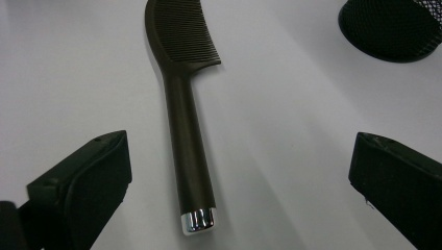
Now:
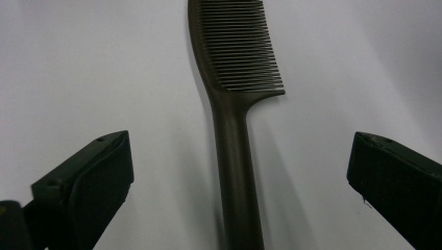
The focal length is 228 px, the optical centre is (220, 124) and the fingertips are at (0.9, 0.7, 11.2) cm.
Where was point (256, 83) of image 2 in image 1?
[197, 56]
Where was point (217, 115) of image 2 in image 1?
[167, 82]
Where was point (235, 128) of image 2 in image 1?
[181, 89]
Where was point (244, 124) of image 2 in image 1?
[188, 85]
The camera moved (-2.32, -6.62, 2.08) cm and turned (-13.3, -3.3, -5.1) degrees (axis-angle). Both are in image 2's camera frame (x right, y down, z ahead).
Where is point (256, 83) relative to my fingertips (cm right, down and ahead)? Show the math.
Same point in image 1: (197, 56)
Lens distortion: small
With the camera's turn undone = (197, 56) rotated by (13.3, 3.3, 5.1) degrees = (218, -8)
Parallax in y = -8 - 83 = -91 px
Pixels from centre = -8 - 124 = -132 px
Depth = (focal length · move down - pixels from centre · move ahead) / parallax = (228 · (-6.62) - (-132) · 2.08) / (-91) = (-1509.36 - (-274.56)) / (-91) = -1234.8 / (-91) = 13.6 cm
Right of the camera = (x - centre x) · depth / focal length = (256 - 220) · 13.6 / 228 = 2.1 cm
Down from the camera = (y - centre y) · depth / focal length = (83 - 124) · 13.6 / 228 = -2.4 cm
From the fingertips = (right, down, depth) - fingertips = (2.1, -2.4, 13.6) - (0.9, 0.7, 11.2) = (1.2, -3.1, 2.4) cm
Would closing now pinch that exact spot? no
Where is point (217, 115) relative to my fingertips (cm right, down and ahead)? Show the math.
Same point in image 1: (167, 82)
Lens distortion: small
With the camera's turn undone = (167, 82) rotated by (13.3, 3.3, 5.1) degrees = (184, 20)
Parallax in y = 20 - 115 = -95 px
Pixels from centre = 20 - 124 = -104 px
Depth = (focal length · move down - pixels from centre · move ahead) / parallax = (228 · (-6.62) - (-104) · 2.08) / (-95) = (-1509.36 - (-216.32)) / (-95) = -1293.04 / (-95) = 13.6 cm
Right of the camera = (x - centre x) · depth / focal length = (217 - 220) · 13.6 / 228 = -0.2 cm
Down from the camera = (y - centre y) · depth / focal length = (115 - 124) · 13.6 / 228 = -0.5 cm
From the fingertips = (right, down, depth) - fingertips = (-0.2, -0.5, 13.6) - (0.9, 0.7, 11.2) = (-1.1, -1.2, 2.4) cm
Would closing now pinch that exact spot? no
